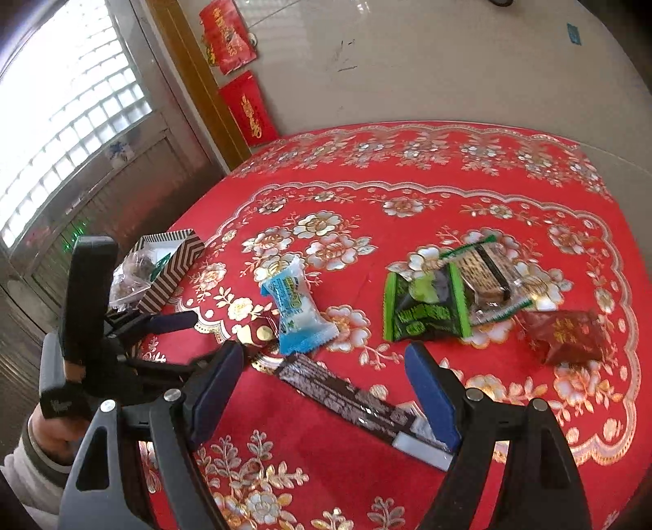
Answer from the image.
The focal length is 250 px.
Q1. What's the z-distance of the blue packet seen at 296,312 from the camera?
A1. 19.6 centimeters.

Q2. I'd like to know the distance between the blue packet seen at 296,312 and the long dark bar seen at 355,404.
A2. 8.5 centimeters.

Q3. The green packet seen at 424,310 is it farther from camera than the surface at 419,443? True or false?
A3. True.

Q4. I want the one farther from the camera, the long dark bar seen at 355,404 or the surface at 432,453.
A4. The long dark bar seen at 355,404.

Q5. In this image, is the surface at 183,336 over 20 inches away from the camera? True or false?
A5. False.

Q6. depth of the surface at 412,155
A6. 35.5 centimeters.

